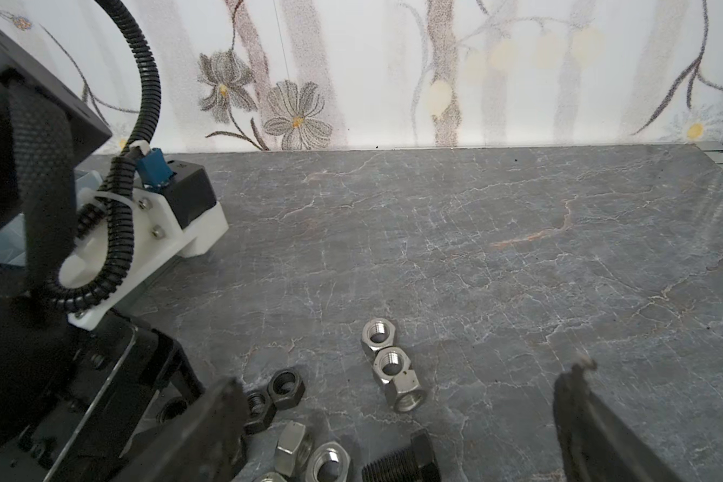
Can you tell me if the black bolt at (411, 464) is right or left of the black nut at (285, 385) in this shot?
=> Right
For the gripper to avoid the black bolt, is the correct image-space direction down or up?
=> Up
quick one: in the image, would the black nut go down or up to get to the black bolt?
=> Down
Moving forward 10 centimeters, would the gripper's fingertips stop short of the black bolt? Yes or no?
=> No
